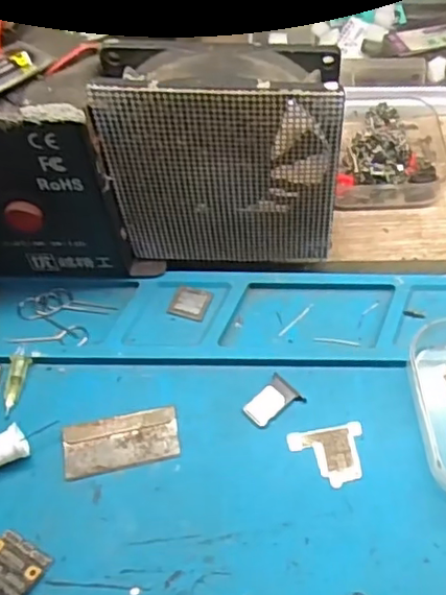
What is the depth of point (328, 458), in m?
0.21
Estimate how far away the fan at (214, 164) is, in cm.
22.8
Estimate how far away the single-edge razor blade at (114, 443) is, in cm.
21.3
